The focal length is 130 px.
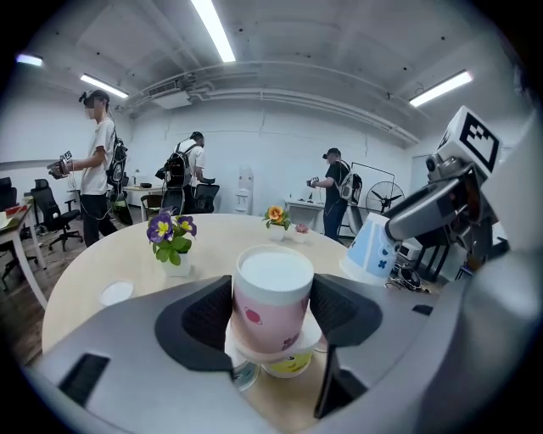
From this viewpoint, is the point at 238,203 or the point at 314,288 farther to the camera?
the point at 238,203

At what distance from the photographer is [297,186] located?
262.3 centimetres

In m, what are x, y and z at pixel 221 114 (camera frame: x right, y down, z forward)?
(-1.108, -2.288, 2.427)

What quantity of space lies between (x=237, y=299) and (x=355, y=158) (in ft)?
10.967

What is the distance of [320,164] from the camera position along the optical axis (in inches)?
99.33

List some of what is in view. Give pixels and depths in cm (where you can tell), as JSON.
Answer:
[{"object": "pink cup", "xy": [271, 301], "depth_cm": 6.1}, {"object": "yellow-printed cup", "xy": [288, 365]}]

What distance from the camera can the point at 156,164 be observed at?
261.8 cm

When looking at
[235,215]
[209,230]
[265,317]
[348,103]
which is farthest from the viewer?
[348,103]

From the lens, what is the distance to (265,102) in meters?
2.342

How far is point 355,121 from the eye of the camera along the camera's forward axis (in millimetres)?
2297

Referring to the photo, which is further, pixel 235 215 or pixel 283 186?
pixel 283 186

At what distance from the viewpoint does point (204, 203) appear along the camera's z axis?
2.297 m

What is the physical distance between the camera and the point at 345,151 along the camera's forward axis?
7.993 ft

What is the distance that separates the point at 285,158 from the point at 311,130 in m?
0.890

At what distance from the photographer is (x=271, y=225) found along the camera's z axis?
50.0cm

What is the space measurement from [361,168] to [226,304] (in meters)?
3.087

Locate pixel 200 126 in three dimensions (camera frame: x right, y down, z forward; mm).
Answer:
(-1644, -2073, 2486)

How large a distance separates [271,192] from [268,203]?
0.748ft
